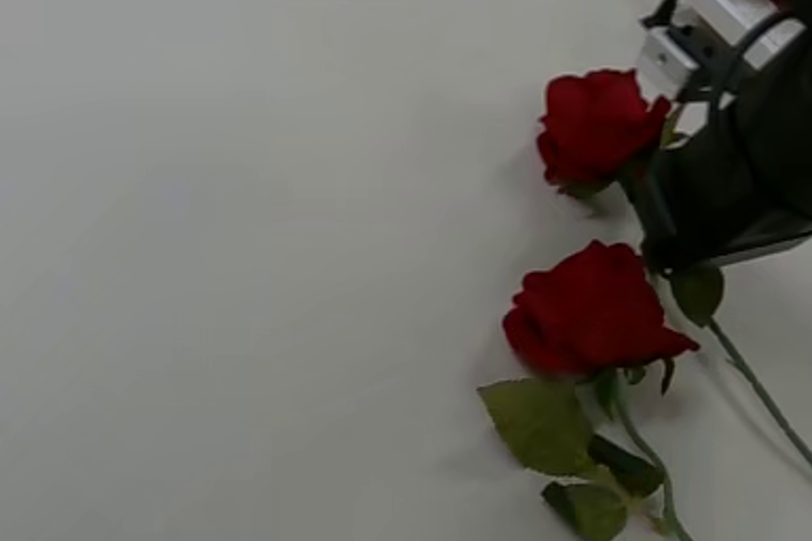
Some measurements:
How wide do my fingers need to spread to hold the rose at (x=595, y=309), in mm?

My estimate is 78 millimetres.

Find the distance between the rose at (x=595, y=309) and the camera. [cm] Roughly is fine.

I'd estimate 41 centimetres.

